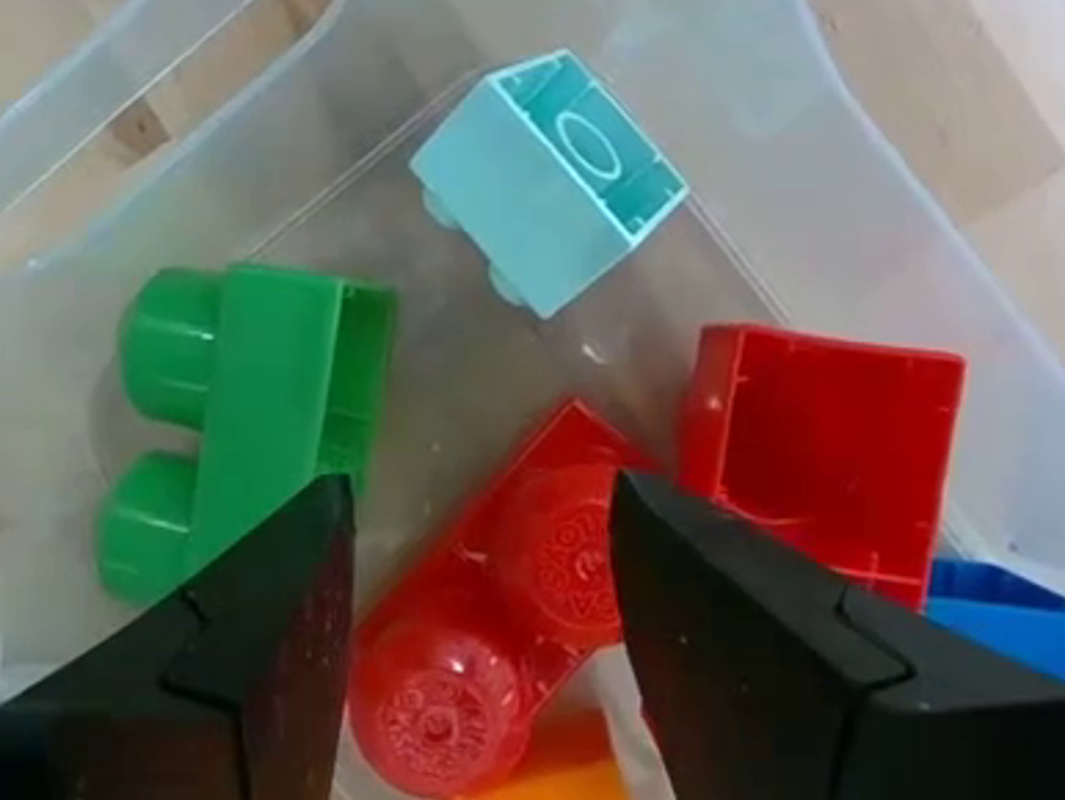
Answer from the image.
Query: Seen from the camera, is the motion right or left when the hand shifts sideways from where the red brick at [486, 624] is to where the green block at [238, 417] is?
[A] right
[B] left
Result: B
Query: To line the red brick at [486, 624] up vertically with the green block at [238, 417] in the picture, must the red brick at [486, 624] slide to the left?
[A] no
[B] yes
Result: B
